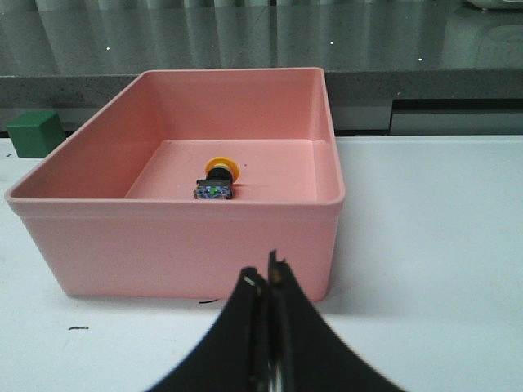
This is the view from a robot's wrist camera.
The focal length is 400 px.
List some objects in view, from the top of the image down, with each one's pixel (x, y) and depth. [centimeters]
1. green block: [33, 134], 54.2 cm
2. black and yellow device: [221, 171], 43.5 cm
3. pink plastic bin: [112, 210], 27.4 cm

